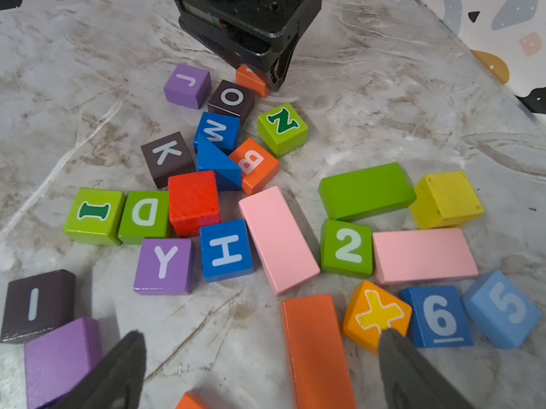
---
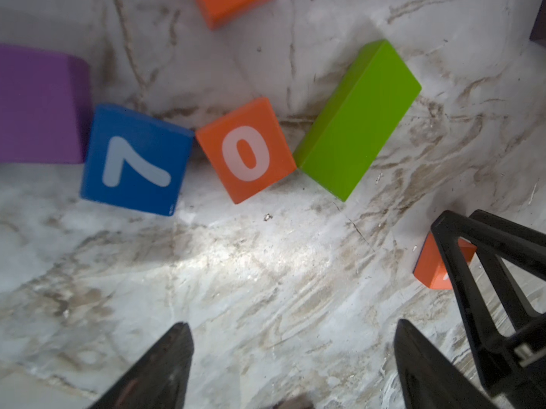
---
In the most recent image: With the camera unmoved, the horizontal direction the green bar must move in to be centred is left.
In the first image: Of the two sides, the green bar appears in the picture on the right.
